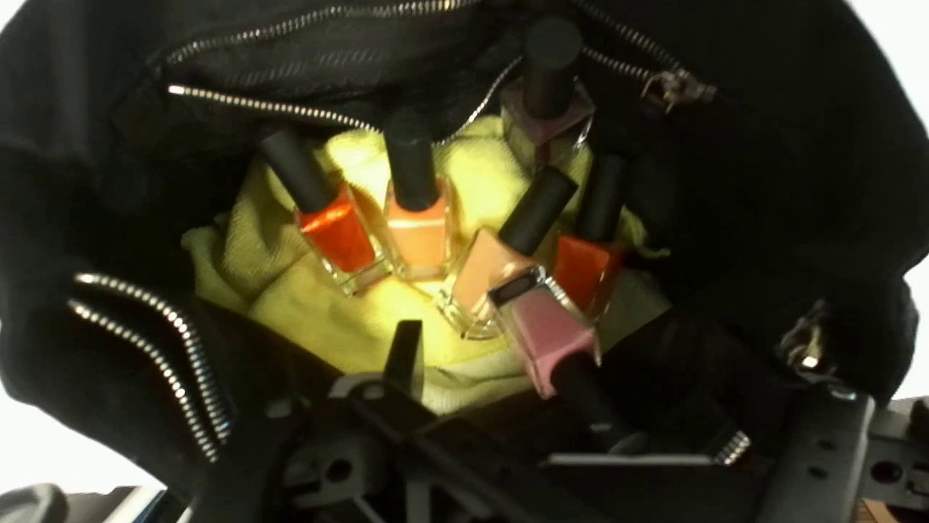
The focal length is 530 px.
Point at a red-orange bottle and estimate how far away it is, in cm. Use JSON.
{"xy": [588, 258], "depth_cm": 22.4}
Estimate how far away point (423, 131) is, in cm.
18.9
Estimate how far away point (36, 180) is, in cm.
14.3
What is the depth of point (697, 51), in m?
0.16
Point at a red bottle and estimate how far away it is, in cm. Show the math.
Pixel: (330, 220)
Endpoints: (286, 131), (365, 288)
Size in the image = √((365 − 286)² + (288 − 131)²) = 176 px
True size ≈ 7.5 cm
Distance = focal length × true size ÷ size in the image = 530 × 7.5 ÷ 176 = 22.6 cm
